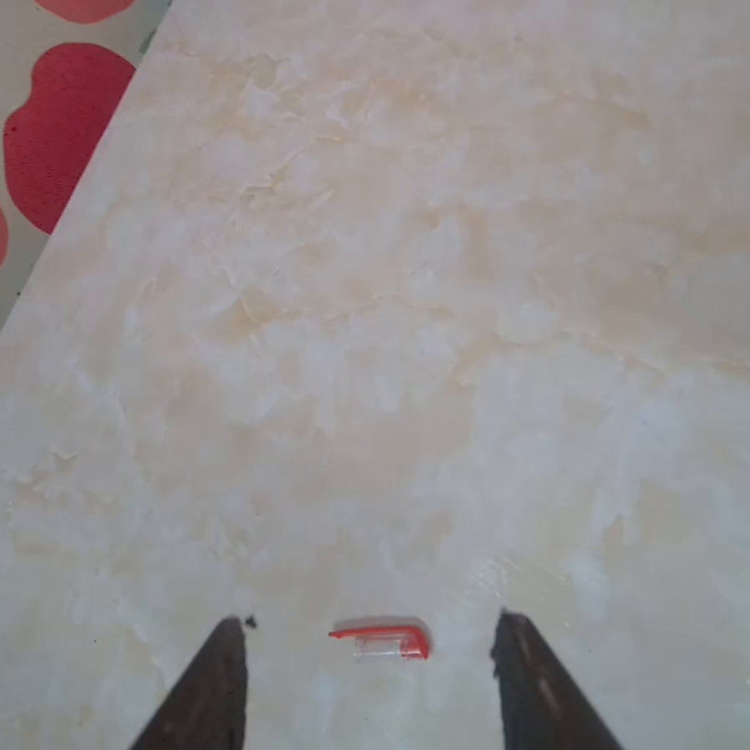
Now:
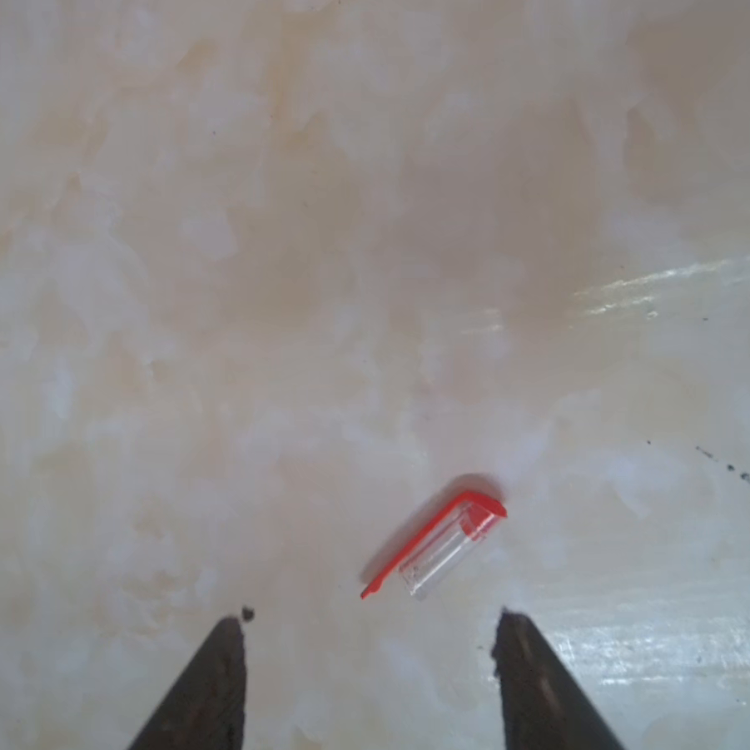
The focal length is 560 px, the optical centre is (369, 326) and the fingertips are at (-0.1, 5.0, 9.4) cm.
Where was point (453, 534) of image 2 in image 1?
[394, 643]
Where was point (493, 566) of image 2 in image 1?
[402, 681]
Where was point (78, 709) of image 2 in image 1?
[153, 561]
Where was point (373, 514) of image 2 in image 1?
[363, 597]
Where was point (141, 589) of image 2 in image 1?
[229, 530]
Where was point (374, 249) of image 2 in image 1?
[455, 469]
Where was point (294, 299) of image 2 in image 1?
[402, 460]
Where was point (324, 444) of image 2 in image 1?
[366, 540]
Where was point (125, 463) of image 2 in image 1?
[270, 461]
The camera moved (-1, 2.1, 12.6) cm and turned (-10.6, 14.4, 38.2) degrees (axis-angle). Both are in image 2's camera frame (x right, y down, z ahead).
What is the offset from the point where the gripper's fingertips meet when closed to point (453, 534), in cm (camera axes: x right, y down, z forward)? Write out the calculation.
Same point in image 1: (394, 643)
Lens distortion: small, but non-square pixels can throw off triangulation
Estimated depth ≈ 16.6 cm
Right of the camera ≈ 2.5 cm
Down from the camera ≈ 5.8 cm
From the fingertips = (right, down, depth) − fingertips = (2.5, 5.8, 16.6) − (-0.1, 5.0, 9.4) = (2.6, 0.8, 7.2) cm
Between the fingers? no
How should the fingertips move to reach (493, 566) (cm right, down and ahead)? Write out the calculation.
Same point in image 1: (402, 681)
Lens distortion: small, but non-square pixels can throw off triangulation
Estimated depth ≈ 16.4 cm
Right of the camera ≈ 3.6 cm
Down from the camera ≈ 6.6 cm
From the fingertips = (right, down, depth) − fingertips = (3.6, 6.6, 16.4) − (-0.1, 5.0, 9.4) = (3.7, 1.6, 7.0) cm
Between the fingers? no
